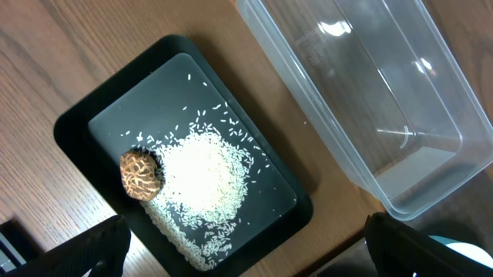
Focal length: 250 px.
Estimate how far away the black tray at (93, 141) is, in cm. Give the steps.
Real size ≈ 28.5 cm
Edges: (112, 76), (254, 261)
Size in pixels = √((254 - 112)² + (261 - 76)²) = 233 px
Distance = focal length × real size / size in pixels = 250 × 28.5 / 233 = 30.6 cm
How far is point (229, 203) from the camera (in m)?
0.330
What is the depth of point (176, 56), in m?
0.311
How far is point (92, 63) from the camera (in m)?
0.308
